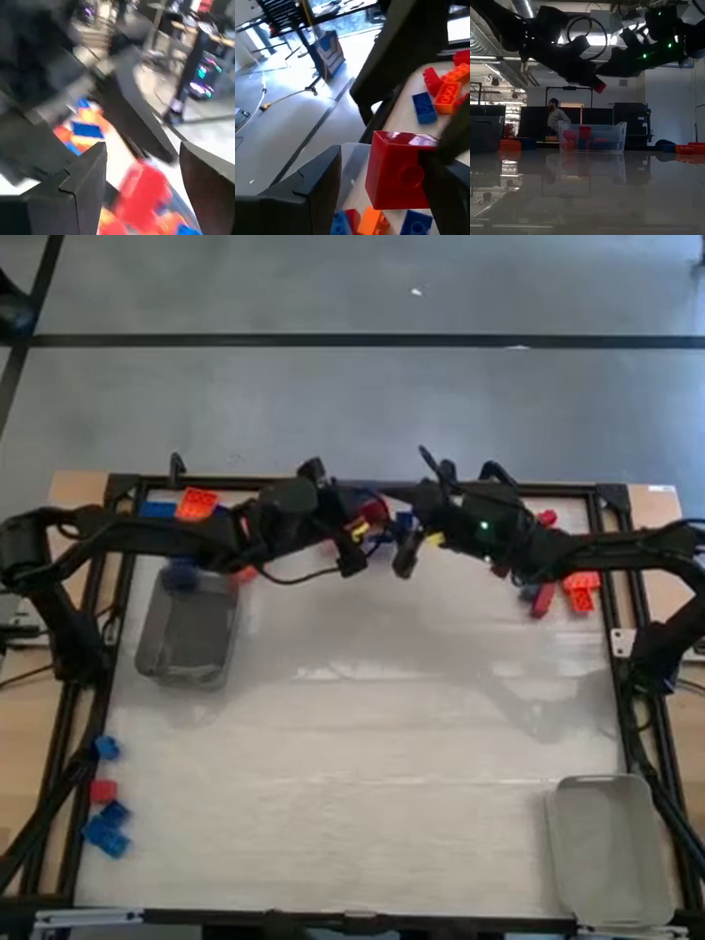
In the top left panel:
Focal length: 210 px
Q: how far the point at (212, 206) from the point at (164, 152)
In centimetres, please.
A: I get 6.6 centimetres.
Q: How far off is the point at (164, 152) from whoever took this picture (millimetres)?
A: That's 140 millimetres.
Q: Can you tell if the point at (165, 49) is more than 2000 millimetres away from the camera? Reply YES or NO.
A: YES
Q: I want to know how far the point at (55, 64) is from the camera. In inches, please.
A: Somewhere near 5.2 inches.
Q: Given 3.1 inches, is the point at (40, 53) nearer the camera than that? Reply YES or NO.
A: NO
